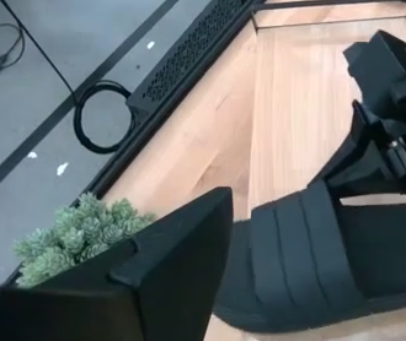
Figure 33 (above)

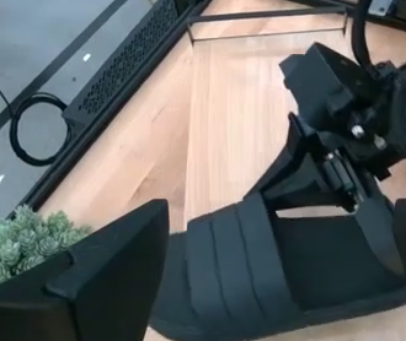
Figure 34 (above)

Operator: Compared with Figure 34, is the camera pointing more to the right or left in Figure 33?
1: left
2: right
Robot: 1: left
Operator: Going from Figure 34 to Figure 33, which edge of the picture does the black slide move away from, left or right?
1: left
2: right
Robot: 1: left
